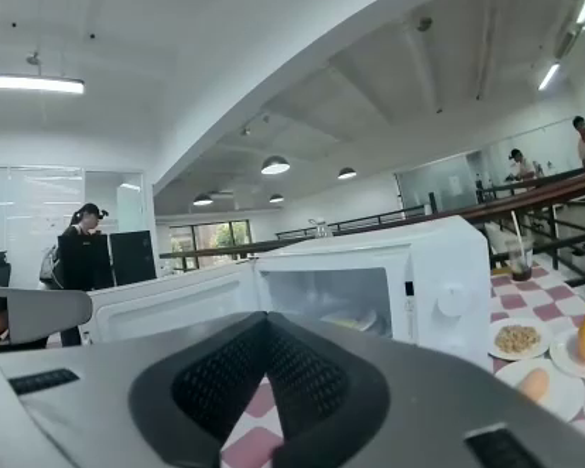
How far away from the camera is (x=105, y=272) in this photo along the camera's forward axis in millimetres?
1264

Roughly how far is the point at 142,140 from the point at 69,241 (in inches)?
88.84

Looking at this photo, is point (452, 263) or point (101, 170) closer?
point (452, 263)

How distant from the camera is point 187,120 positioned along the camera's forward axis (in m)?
1.99

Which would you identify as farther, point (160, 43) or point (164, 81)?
point (164, 81)

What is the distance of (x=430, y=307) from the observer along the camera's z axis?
252 mm

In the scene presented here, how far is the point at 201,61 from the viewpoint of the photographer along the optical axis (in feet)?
5.46

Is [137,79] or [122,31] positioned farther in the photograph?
[137,79]

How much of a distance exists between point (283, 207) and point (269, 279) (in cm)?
418.3

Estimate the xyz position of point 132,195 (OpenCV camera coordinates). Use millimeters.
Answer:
(-2483, -529, 2742)

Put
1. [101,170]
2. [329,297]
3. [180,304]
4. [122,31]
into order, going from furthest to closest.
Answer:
1. [101,170]
2. [122,31]
3. [329,297]
4. [180,304]

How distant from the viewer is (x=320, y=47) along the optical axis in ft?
3.40

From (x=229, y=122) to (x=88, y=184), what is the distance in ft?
7.89

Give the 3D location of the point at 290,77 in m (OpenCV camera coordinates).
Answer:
(0.009, -1.111, 1.280)

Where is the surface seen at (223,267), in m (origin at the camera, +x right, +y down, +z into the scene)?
(-0.135, 0.070, 0.415)

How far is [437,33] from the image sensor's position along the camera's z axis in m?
1.57

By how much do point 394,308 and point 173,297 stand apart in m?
0.35

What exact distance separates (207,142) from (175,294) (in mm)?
2112

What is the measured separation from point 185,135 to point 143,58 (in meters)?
1.10

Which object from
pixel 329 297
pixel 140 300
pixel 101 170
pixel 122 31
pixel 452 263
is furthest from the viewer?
pixel 101 170

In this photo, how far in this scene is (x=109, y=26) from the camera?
1.04 metres

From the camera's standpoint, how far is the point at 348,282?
0.62 meters

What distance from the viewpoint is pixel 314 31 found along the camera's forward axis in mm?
967
